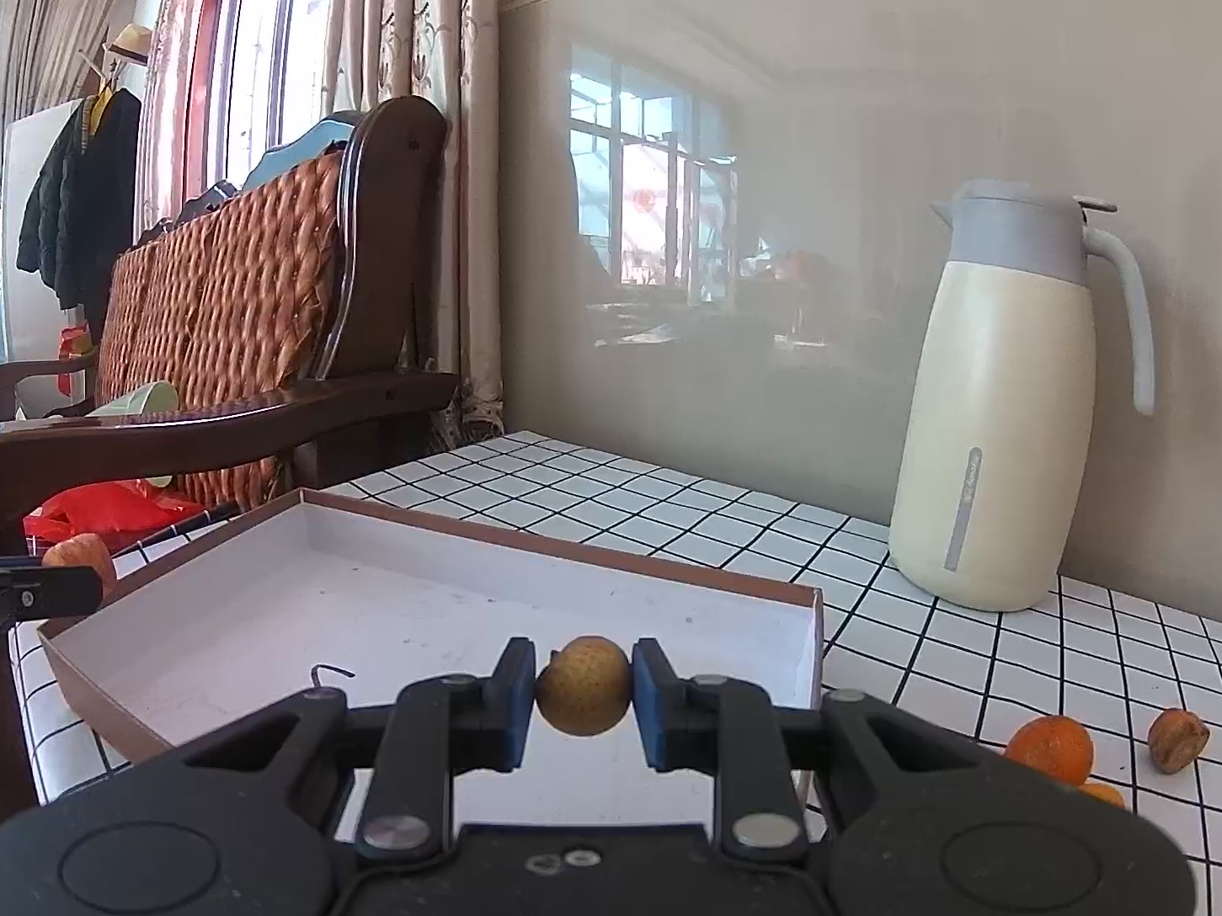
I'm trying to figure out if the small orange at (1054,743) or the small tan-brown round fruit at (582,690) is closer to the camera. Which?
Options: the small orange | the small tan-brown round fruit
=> the small tan-brown round fruit
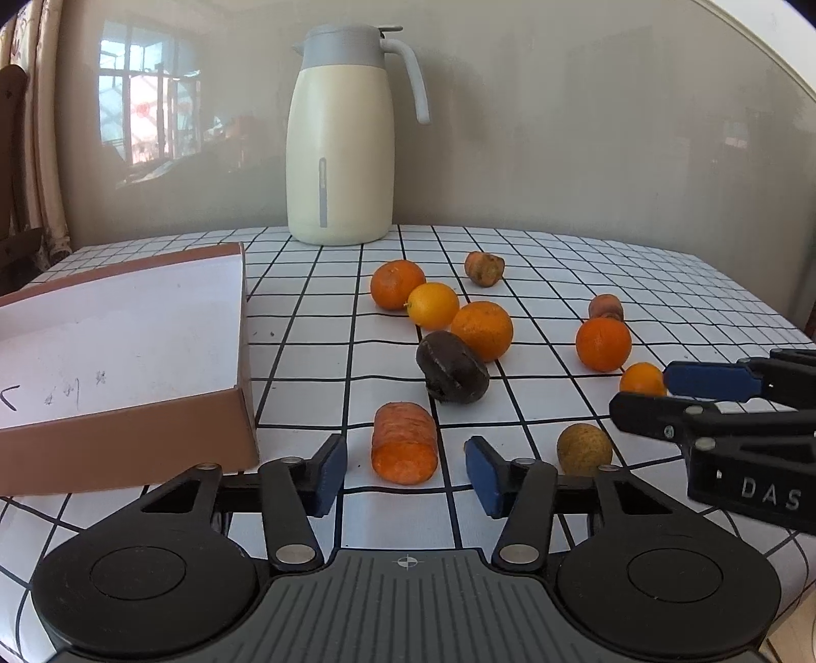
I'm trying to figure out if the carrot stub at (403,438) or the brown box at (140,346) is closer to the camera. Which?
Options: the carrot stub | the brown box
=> the carrot stub
